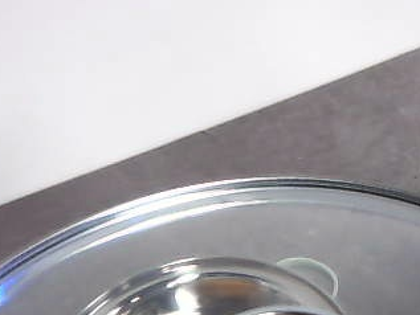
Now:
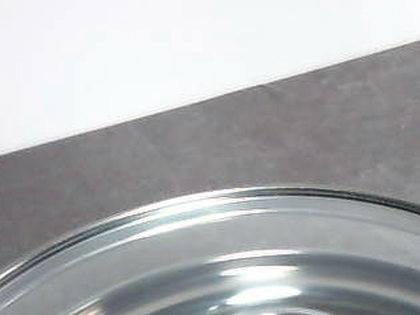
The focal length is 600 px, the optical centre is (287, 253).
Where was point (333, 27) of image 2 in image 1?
[250, 86]
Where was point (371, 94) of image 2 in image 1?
[279, 134]
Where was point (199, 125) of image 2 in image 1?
[160, 165]
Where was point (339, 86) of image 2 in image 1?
[257, 129]
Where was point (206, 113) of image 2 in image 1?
[164, 155]
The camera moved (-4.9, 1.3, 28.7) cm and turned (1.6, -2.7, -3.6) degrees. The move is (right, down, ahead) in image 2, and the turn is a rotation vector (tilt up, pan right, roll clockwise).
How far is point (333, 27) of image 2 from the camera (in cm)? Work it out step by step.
Same point in image 1: (250, 86)
Lens distortion: small
Corrected for the turn = (250, 86) rotated by (-1.6, 2.7, 3.6) degrees = (288, 103)
Disparity in y = 103 - 27 = 76 px
Pixels from centre = 103 - 253 = -150 px
Depth = (focal length * move down - pixels from centre * move ahead) / disparity = (600 * 1.3 - (-150) * 28.7) / 76 = (780 - (-4305)) / 76 = 5085 / 76 = 66.9 cm
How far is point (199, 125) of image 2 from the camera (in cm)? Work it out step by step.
Same point in image 1: (160, 165)
Lens distortion: small
Corrected for the turn = (160, 165) rotated by (-1.6, 2.7, 3.6) degrees = (195, 176)
Disparity in y = 176 - 125 = 51 px
Pixels from centre = 176 - 253 = -77 px
Depth = (focal length * move down - pixels from centre * move ahead) / disparity = (600 * 1.3 - (-77) * 28.7) / 51 = (780 - (-2209.9)) / 51 = 2989.9 / 51 = 58.6 cm
